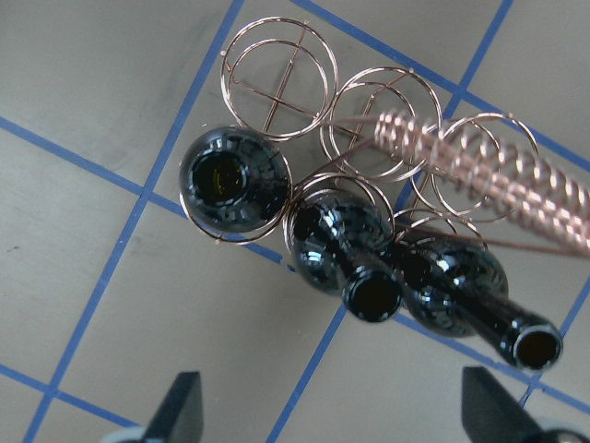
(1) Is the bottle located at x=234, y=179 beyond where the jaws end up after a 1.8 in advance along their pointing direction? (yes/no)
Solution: Yes.
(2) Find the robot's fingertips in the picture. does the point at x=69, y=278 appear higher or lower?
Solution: Higher.
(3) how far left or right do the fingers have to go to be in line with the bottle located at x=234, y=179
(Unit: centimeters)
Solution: left by 5.1
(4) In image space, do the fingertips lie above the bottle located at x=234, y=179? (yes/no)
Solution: No.
